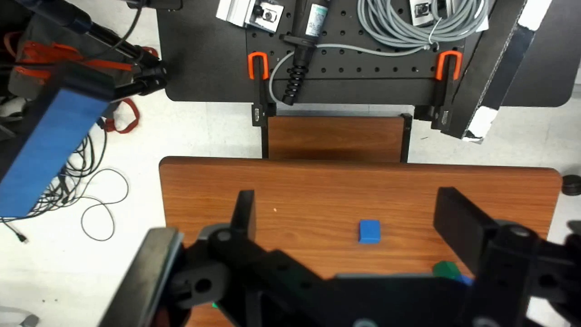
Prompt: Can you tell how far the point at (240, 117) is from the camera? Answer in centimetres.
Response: 136.3

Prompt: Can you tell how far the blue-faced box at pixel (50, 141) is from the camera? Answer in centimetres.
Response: 24.2

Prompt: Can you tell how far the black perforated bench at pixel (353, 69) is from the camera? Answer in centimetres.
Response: 48.5

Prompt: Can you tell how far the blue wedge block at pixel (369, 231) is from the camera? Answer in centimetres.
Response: 52.2

